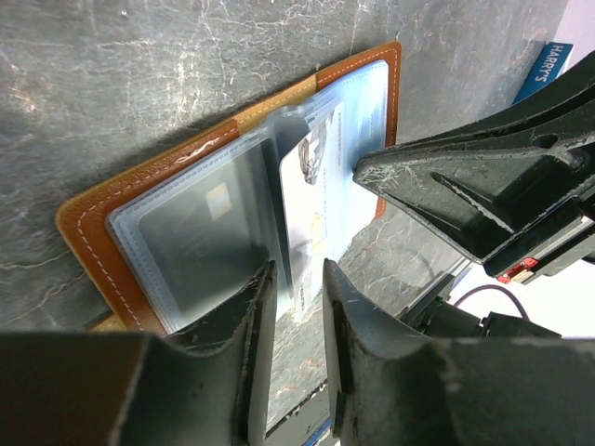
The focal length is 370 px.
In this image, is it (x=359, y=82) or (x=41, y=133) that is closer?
(x=41, y=133)

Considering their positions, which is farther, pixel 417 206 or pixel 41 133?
pixel 417 206

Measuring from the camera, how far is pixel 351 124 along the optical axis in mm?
161

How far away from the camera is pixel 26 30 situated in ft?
0.23

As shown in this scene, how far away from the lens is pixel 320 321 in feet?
0.77

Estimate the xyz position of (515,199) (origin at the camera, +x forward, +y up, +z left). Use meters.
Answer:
(0.175, 0.012, -0.103)

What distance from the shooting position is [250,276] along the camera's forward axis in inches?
5.72

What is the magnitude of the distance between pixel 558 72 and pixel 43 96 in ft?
1.93

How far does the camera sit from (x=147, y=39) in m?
0.09

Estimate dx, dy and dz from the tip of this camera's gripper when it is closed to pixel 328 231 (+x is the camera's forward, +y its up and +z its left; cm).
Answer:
(2.6, 1.6, -1.4)

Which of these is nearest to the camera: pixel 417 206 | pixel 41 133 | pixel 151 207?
pixel 41 133

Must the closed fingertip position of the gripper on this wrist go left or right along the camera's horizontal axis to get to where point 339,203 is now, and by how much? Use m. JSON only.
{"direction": "right", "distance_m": 0.020}

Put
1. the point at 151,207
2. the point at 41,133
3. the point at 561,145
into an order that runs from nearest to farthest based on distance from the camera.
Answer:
the point at 41,133
the point at 151,207
the point at 561,145

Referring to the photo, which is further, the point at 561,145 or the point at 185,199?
the point at 561,145

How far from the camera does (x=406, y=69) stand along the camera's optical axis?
205 millimetres

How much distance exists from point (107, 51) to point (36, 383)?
0.08m

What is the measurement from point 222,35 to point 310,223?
0.260ft

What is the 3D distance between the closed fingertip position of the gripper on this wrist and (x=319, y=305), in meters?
0.08

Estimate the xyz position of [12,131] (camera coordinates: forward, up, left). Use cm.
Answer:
(7.5, 1.9, 6.1)

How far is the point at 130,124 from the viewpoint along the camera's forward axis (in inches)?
3.71

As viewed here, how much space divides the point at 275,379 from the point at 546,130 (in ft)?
0.62

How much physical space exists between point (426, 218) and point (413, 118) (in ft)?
0.29

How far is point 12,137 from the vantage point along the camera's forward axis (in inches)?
2.98

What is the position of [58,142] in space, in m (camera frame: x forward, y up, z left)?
(0.083, 0.019, 0.056)

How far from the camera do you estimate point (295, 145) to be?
0.13 meters

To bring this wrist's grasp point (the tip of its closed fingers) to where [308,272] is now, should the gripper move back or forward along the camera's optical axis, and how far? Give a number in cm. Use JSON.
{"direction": "forward", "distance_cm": 2.0}

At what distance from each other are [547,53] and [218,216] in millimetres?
575
